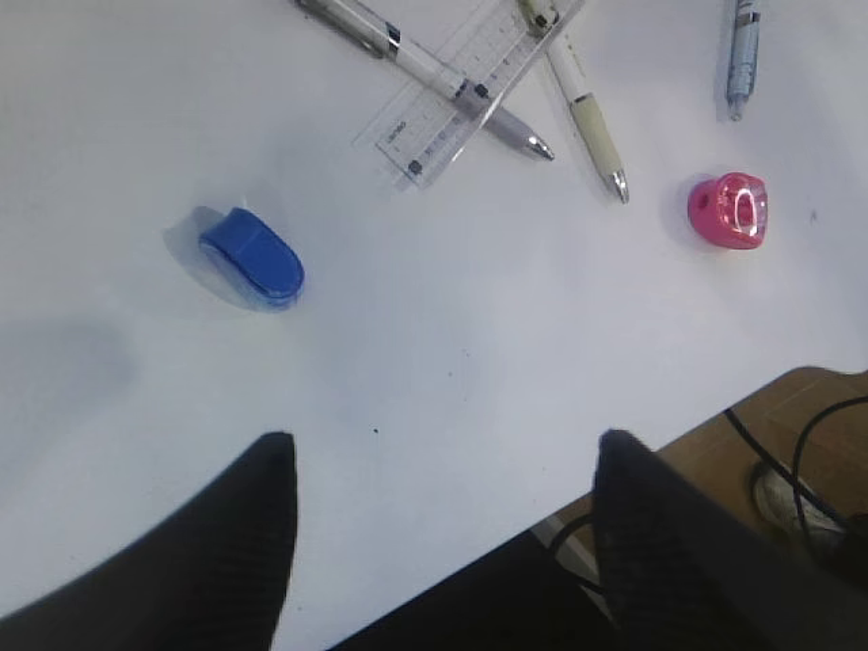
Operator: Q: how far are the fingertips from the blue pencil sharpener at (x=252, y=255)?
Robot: It measures 5.2 inches.
